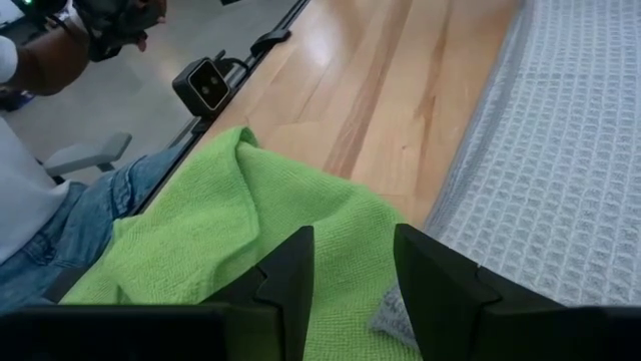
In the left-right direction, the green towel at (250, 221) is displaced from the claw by 5 centimeters left.
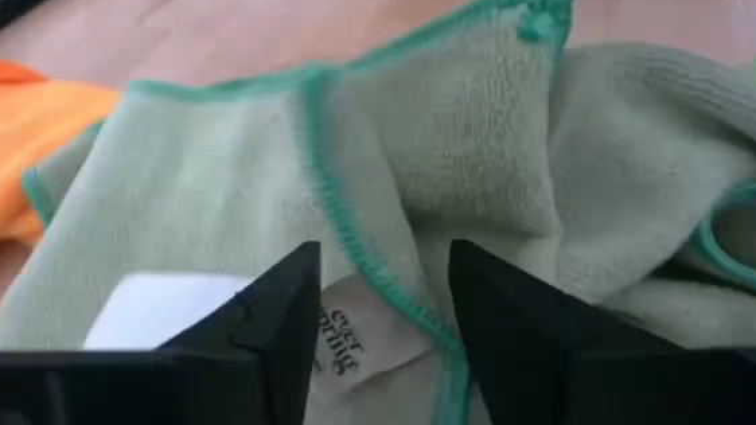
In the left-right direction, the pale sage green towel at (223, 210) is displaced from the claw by 5 centimeters left.
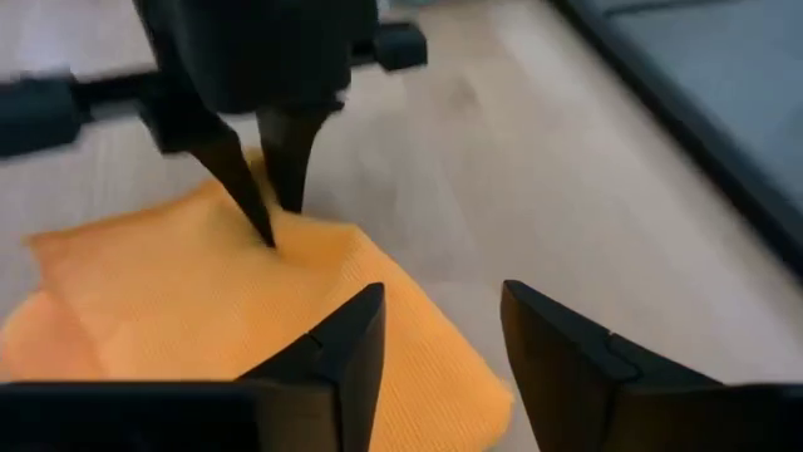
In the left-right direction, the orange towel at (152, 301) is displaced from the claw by 14 centimeters left.
